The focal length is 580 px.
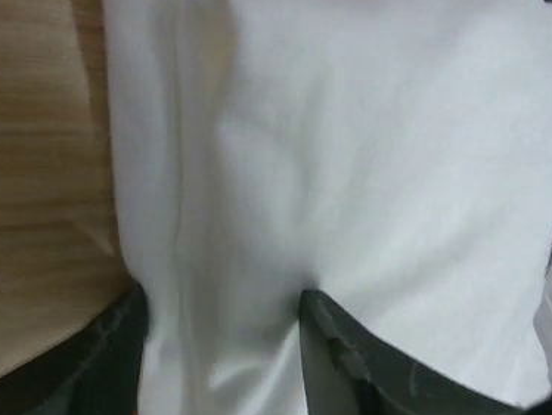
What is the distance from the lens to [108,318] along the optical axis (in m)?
0.116

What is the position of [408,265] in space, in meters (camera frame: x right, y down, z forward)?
(0.035, 0.016, 0.158)

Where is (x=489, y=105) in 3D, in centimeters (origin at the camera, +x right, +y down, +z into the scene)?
(5.5, -2.6, 15.4)

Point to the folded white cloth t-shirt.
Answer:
(385, 133)

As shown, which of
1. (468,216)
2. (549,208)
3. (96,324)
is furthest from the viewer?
(549,208)

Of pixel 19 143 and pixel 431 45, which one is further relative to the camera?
pixel 431 45

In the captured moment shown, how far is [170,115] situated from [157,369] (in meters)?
0.068

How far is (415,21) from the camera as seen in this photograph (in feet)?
0.433

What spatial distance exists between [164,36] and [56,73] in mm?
23

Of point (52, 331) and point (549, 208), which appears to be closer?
point (52, 331)

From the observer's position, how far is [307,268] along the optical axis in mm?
139

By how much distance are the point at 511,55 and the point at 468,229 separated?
0.048m

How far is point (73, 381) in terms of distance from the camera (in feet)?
0.268

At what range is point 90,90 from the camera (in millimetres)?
119

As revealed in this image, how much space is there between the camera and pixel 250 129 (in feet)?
0.391

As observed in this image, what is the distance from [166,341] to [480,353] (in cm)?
11.0

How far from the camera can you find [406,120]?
140mm

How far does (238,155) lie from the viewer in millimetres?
120
